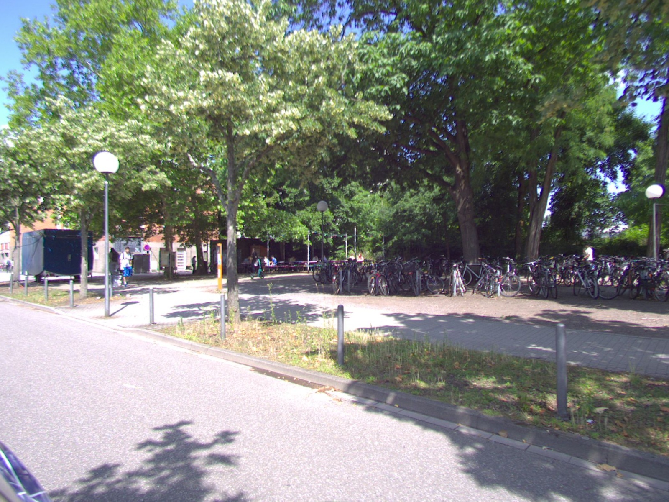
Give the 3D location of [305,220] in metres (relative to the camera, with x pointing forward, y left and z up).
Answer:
(31.42, 2.20, 2.23)

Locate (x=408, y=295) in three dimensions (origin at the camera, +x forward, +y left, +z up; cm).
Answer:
(1321, -233, -137)

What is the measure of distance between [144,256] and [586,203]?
3807cm

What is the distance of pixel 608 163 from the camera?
23496 millimetres

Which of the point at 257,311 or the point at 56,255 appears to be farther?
the point at 56,255

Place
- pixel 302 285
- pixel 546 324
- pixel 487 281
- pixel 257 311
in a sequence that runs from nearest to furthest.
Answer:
pixel 546 324
pixel 257 311
pixel 487 281
pixel 302 285

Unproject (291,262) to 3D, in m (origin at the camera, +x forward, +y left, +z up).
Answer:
(33.64, 3.48, -0.86)

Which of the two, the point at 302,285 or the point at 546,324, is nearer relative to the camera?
the point at 546,324

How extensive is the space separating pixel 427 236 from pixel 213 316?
23687 mm

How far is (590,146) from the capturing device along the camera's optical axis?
21175mm

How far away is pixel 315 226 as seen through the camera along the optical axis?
31384 millimetres

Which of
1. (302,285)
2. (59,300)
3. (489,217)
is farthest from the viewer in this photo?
(489,217)

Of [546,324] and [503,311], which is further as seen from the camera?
[503,311]

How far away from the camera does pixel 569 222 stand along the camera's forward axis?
107ft

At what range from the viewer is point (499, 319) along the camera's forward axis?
8.60 m

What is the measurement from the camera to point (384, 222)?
3506 centimetres

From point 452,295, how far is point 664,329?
19.5 ft

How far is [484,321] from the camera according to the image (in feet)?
27.2

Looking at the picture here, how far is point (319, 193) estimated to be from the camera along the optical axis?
37.4m

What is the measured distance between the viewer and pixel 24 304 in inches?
559

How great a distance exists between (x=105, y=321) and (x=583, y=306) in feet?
37.2

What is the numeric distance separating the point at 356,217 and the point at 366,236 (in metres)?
4.69

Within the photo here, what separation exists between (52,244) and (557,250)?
32.2m
